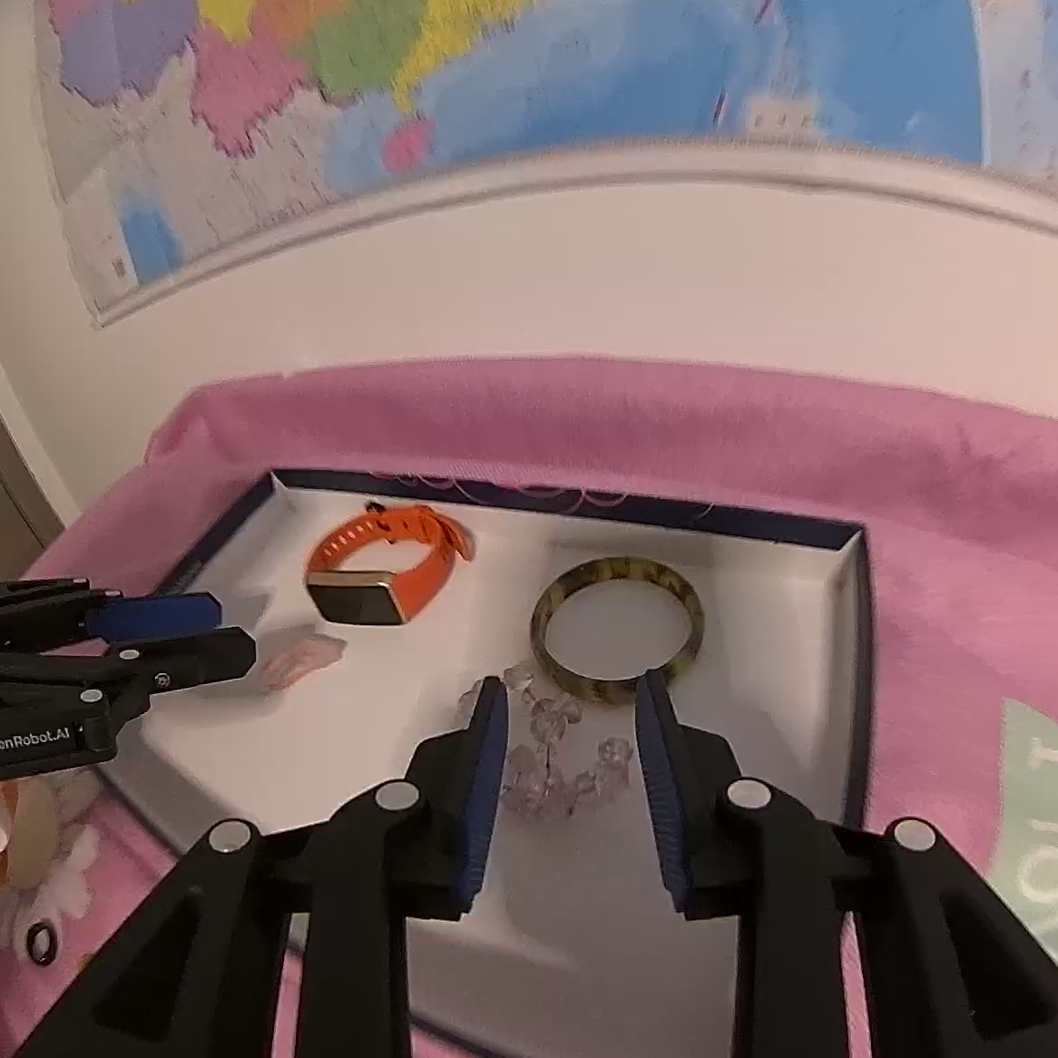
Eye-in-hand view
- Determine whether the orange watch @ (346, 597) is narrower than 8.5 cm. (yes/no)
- Yes.
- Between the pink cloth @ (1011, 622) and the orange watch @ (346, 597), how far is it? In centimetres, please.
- The distance is about 26.2 cm.
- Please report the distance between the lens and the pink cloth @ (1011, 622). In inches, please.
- About 6.3 in.
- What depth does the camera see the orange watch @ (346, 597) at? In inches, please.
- Somewhere near 8.3 in.
